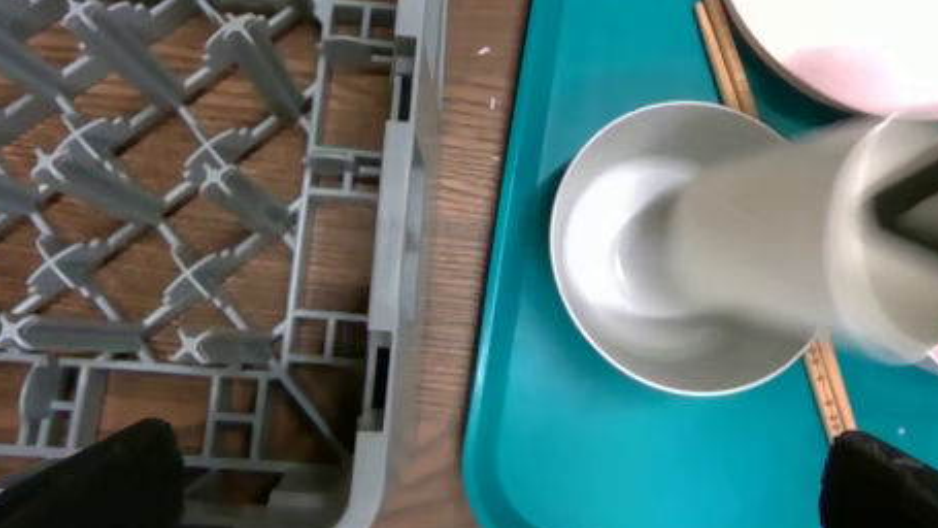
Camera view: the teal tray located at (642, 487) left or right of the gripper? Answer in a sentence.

The teal tray located at (642, 487) is positioned to the gripper's right.

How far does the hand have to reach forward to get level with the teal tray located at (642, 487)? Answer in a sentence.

The teal tray located at (642, 487) lies ahead of the gripper tips, along the gripper axis, by 0.142m.

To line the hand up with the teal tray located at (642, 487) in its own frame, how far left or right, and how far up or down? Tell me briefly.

It's 0.061m right and 0.163m down in the gripper's frame.

